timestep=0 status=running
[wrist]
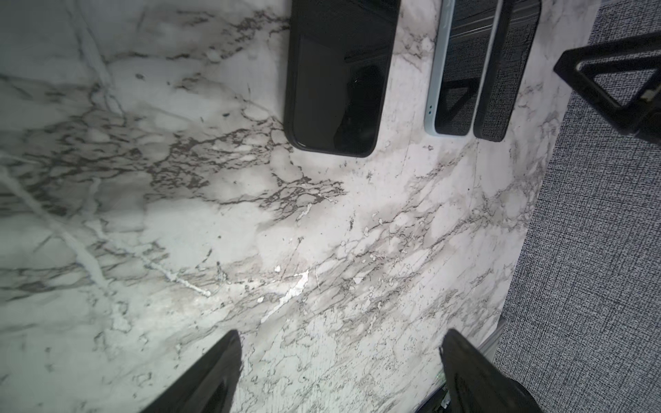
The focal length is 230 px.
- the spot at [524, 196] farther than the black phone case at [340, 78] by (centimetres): 30
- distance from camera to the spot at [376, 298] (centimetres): 25
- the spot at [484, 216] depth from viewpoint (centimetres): 37
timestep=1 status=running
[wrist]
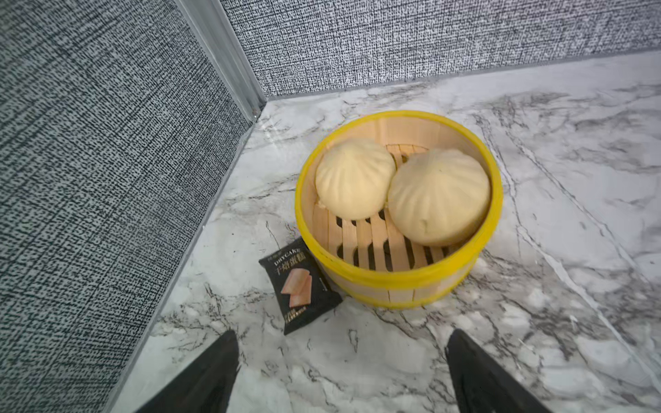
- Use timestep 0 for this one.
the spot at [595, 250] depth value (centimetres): 50
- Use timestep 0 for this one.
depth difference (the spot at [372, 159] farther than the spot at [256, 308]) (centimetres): 3
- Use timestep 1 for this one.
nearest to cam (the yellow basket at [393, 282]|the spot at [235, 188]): yellow basket at [393, 282]
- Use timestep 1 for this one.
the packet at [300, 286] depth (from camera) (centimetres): 20
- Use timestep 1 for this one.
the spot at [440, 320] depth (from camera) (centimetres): 18
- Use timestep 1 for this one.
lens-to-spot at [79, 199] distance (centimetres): 24
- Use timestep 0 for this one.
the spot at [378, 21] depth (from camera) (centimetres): 15
